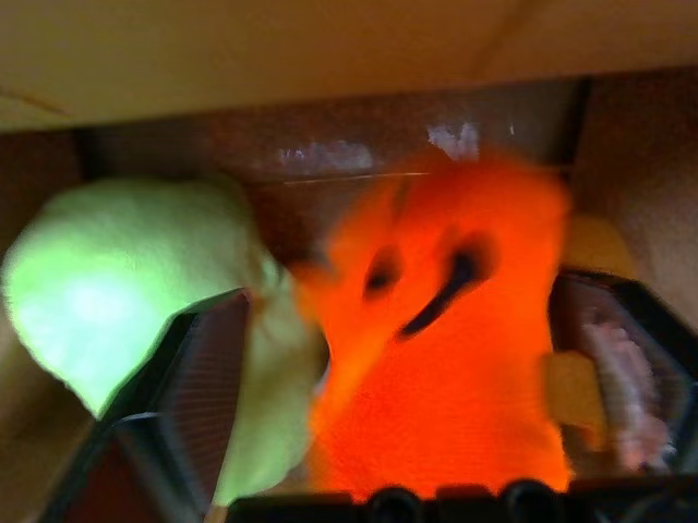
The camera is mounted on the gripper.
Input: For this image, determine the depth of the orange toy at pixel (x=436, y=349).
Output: About 10.2 cm.
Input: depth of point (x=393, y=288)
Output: Estimated at 11.4 cm.
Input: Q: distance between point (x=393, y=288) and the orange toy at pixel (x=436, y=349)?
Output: 2.1 cm or so.
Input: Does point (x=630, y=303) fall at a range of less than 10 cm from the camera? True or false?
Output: true
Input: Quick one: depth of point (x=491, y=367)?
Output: It's about 9.8 cm away.
